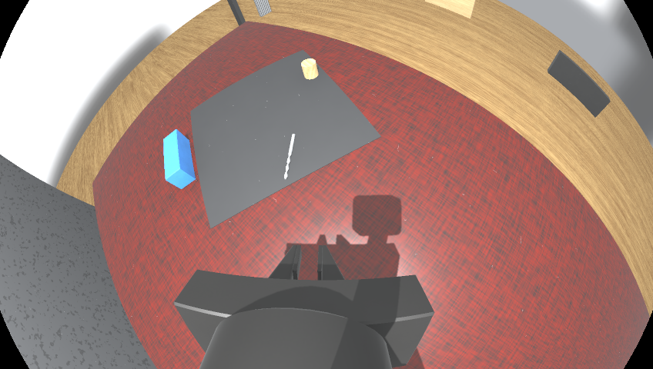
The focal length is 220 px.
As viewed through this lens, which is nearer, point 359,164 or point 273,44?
point 359,164

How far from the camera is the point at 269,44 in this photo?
422 millimetres

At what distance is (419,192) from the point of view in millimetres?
249

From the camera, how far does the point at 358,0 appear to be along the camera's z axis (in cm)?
186.2

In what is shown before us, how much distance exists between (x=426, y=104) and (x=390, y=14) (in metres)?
2.12

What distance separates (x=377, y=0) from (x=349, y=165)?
8.756 feet

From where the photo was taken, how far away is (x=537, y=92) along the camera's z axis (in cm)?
109.8

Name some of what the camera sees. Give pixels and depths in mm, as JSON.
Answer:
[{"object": "block", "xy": [178, 160], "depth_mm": 274}, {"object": "cylinder", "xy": [309, 68], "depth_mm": 325}]

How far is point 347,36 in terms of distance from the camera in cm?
153.3

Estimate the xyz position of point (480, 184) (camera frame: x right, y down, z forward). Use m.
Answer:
(0.205, -0.001, 0.239)

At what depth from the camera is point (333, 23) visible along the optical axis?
1.66 meters

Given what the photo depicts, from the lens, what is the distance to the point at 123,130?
5.428ft

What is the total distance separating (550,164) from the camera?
0.23m

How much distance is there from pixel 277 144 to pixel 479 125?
310 mm

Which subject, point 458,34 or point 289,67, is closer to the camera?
point 289,67

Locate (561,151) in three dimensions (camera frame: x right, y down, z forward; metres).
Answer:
(1.694, -0.236, 0.892)

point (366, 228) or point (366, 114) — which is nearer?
point (366, 228)

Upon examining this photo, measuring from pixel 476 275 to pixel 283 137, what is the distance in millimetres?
315
